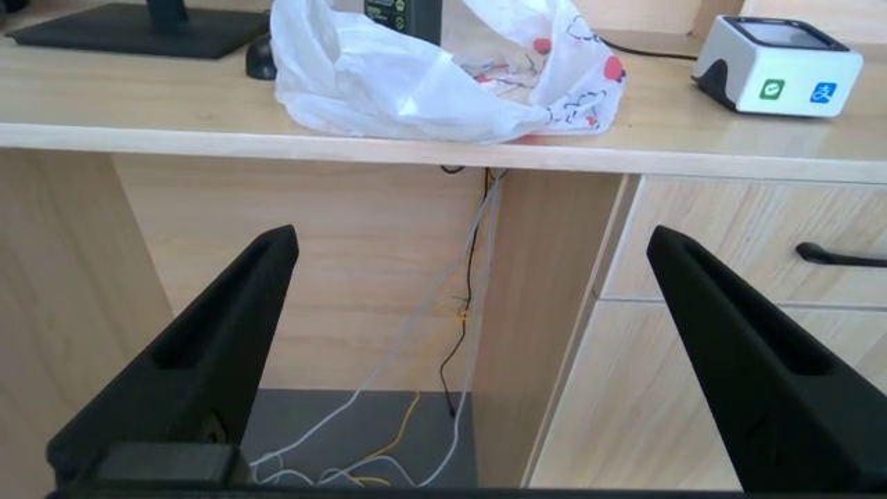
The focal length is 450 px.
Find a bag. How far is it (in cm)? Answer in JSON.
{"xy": [374, 83], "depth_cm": 23.8}
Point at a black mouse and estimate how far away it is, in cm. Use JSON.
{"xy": [259, 56], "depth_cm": 42.5}
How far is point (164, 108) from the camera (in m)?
0.360
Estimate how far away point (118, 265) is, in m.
0.864
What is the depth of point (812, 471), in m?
0.071
